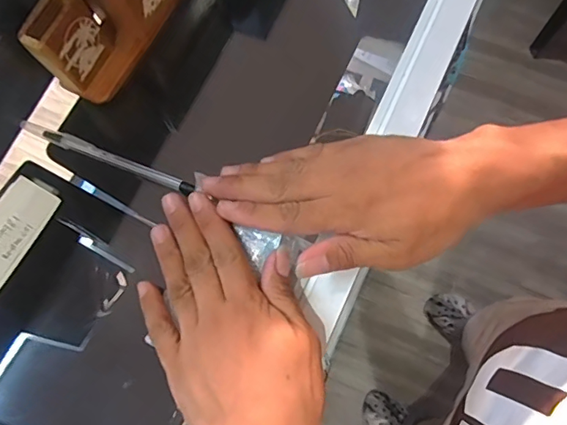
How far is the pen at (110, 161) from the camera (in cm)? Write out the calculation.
Opposite edges: (22, 124), (193, 191)
Physical size across the view ≈ 14.0 cm
Apparent size = √((193 - 22)² + (191 - 124)²) = 184 px
Focal length ≈ 480 px
Depth = focal length · physical size / apparent size = 480 · 14.0 / 184 = 36.5 cm
